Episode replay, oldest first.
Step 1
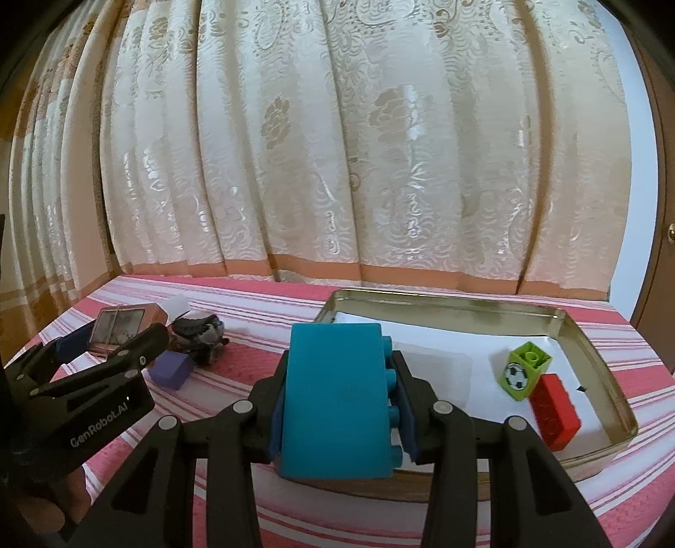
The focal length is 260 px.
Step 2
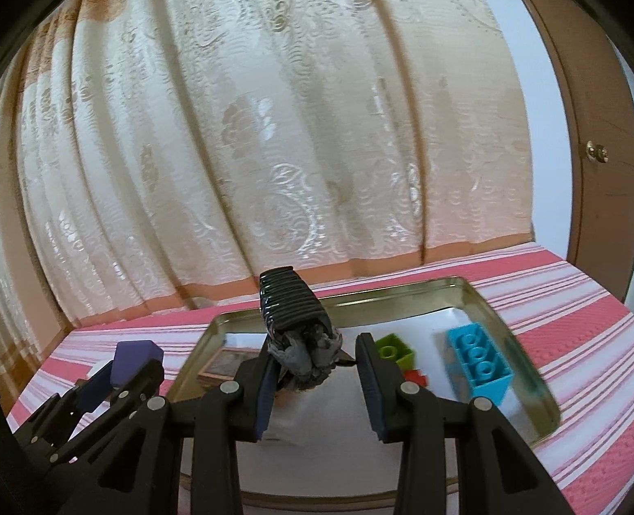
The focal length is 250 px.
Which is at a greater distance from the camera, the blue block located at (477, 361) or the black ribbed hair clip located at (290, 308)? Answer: blue block
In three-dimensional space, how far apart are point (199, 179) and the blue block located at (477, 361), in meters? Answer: 0.386
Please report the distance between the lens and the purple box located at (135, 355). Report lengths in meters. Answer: 0.134
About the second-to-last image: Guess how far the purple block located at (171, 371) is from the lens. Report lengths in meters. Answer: 0.209
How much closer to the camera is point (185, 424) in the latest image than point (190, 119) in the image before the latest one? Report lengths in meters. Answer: 0.249
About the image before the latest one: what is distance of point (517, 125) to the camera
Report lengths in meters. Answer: 0.241
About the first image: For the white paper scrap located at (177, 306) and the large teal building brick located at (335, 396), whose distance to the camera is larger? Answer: white paper scrap
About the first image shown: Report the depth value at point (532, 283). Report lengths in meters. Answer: 0.352
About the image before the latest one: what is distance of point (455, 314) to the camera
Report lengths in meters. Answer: 0.276
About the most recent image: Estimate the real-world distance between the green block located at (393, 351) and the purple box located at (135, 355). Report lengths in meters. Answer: 0.195
